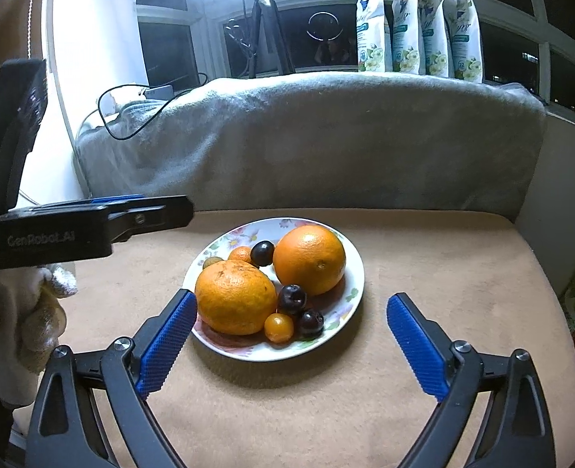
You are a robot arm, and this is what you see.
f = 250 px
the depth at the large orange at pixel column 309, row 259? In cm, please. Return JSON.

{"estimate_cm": 19.4}

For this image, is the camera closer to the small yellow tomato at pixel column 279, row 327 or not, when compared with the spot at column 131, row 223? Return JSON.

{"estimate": false}

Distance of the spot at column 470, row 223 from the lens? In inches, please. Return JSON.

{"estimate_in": 10.6}

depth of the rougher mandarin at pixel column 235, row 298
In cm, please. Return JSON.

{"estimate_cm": 17.7}

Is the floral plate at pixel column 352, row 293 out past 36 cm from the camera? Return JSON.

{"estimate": false}

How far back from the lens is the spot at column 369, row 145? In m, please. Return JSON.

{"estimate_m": 0.261}

